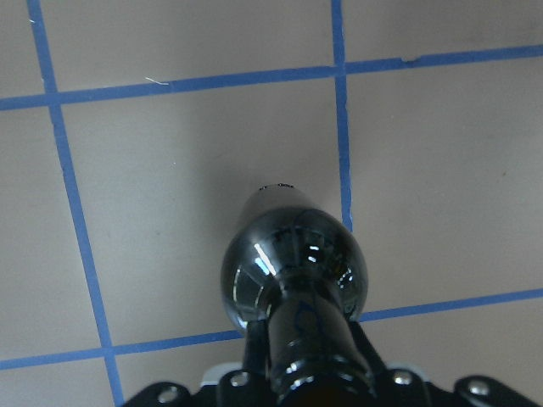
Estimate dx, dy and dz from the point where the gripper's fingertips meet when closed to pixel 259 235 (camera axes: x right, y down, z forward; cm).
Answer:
(-2.0, -4.3, 3.0)

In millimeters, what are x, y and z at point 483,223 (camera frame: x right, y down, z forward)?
(202, 20, 382)

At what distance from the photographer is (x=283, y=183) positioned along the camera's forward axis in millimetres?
356

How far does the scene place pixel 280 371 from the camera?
0.12 meters

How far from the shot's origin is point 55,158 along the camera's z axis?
336mm

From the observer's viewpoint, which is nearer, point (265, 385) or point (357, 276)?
point (265, 385)

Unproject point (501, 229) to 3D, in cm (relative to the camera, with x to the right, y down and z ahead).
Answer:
(22.2, 2.6, 38.5)

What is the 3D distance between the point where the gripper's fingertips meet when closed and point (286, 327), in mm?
30

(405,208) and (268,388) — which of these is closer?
(268,388)

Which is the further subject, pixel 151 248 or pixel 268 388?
pixel 151 248

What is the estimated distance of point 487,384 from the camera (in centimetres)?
10.6

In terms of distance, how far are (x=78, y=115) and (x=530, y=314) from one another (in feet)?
1.58

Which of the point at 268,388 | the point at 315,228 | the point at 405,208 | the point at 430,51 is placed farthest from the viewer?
the point at 405,208

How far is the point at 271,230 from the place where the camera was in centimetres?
19.1

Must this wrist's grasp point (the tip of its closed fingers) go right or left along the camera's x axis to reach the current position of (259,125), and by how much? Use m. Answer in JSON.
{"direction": "left", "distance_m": 0.026}

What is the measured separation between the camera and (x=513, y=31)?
34.1cm

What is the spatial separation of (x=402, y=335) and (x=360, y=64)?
270mm

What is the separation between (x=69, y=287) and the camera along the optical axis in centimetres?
36.4

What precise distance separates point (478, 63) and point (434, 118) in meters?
0.06

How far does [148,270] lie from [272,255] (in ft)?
0.73

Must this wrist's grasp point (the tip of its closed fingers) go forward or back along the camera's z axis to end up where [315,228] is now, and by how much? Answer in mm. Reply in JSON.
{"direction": "forward", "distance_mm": 31}

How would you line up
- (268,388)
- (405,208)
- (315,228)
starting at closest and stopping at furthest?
1. (268,388)
2. (315,228)
3. (405,208)

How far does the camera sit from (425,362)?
1.357 ft

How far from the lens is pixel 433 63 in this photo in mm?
342

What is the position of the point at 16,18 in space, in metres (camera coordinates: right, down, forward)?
(-0.205, -0.146, 0.309)

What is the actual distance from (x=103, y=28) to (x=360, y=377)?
323 mm

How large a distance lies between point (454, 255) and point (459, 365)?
0.13 metres
